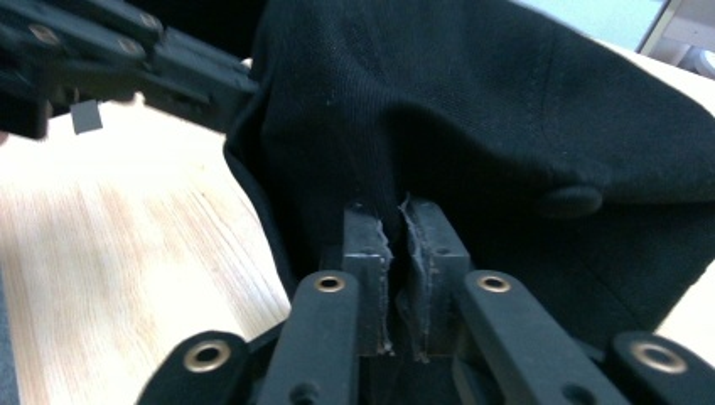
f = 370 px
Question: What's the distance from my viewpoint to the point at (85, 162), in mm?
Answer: 272 mm

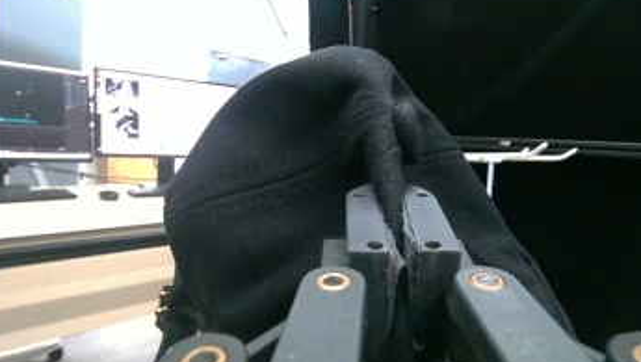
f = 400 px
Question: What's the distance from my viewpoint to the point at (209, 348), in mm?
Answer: 59 mm

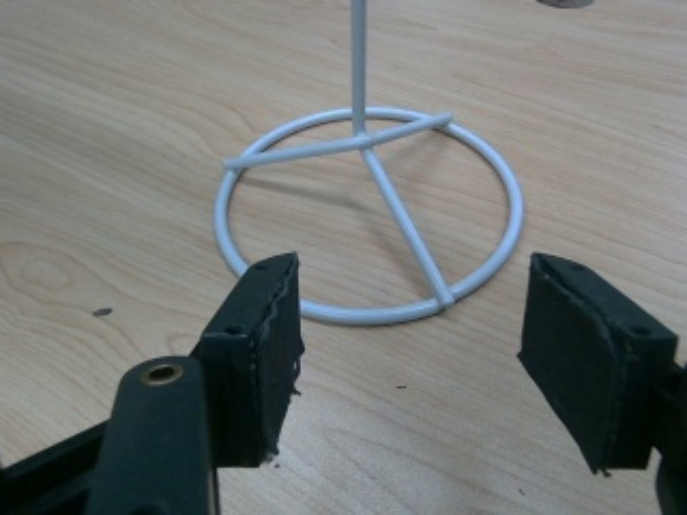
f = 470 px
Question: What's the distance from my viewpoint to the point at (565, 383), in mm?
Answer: 84 mm

